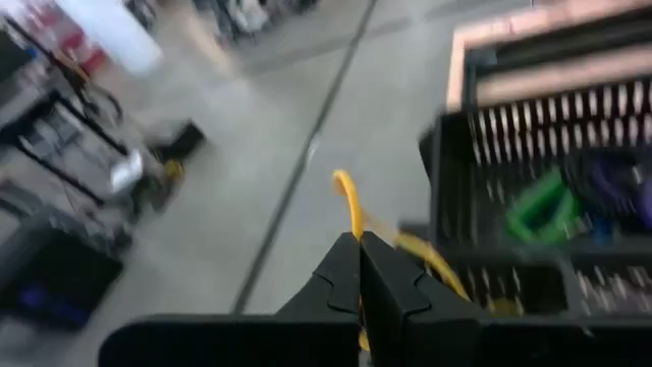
Taking depth into account, the spot at (342, 219) and the spot at (35, 215) are 1.8 m apart.
Taking depth into account, the spot at (43, 322) and the spot at (195, 51) are 4.2 m apart.
Taking depth into account, the spot at (198, 141) and the spot at (615, 22) are 2.8 m apart.
The camera is separated from the spot at (374, 125) by 2.0 m.
Judging by eye, the spot at (198, 141) is 2.8 m from the camera.
Looking through the camera, the spot at (195, 51) is about 4.9 m away.
